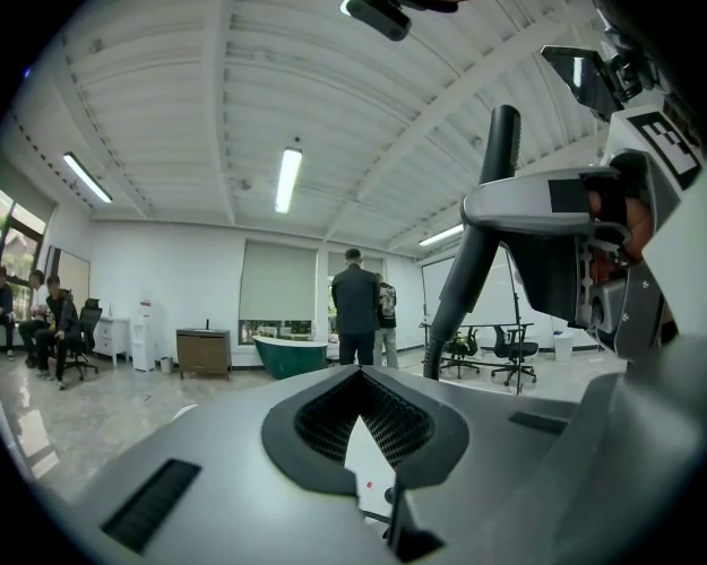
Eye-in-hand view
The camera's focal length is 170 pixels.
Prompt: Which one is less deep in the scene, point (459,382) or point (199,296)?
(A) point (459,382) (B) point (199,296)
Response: A

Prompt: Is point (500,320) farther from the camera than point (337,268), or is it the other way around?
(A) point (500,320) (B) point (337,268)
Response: B

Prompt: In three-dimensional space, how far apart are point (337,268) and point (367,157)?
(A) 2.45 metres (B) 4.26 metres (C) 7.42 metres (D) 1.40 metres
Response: A

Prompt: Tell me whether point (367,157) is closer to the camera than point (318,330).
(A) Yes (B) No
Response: A

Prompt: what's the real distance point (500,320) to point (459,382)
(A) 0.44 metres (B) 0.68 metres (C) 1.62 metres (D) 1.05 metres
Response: D

